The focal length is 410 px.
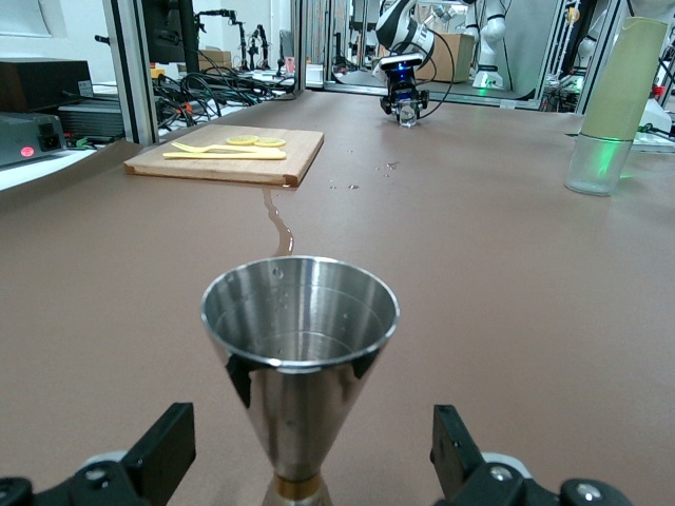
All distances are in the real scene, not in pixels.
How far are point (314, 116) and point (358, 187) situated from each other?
2.092 ft

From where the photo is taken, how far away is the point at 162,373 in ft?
0.767

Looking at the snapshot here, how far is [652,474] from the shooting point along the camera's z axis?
196 millimetres

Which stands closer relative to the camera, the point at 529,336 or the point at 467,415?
the point at 467,415

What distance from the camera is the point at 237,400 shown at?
221 millimetres

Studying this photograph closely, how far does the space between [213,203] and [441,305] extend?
0.965 feet

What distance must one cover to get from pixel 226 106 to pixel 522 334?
3.747ft

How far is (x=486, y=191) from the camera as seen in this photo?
0.602 meters

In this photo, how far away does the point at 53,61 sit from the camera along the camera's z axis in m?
0.677

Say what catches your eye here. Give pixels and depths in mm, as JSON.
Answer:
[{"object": "steel jigger", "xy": [300, 369], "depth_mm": 86}]

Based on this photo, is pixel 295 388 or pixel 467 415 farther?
pixel 467 415

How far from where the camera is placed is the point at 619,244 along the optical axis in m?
0.455

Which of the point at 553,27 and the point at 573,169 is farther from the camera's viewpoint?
the point at 553,27

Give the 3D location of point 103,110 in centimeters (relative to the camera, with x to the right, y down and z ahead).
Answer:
(-40.9, -25.4, 69.8)

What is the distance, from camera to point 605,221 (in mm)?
517

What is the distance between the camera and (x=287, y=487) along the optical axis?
121mm

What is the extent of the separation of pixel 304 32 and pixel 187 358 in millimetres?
1679

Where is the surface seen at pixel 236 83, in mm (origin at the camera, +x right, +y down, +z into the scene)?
(-375, -626, 1463)
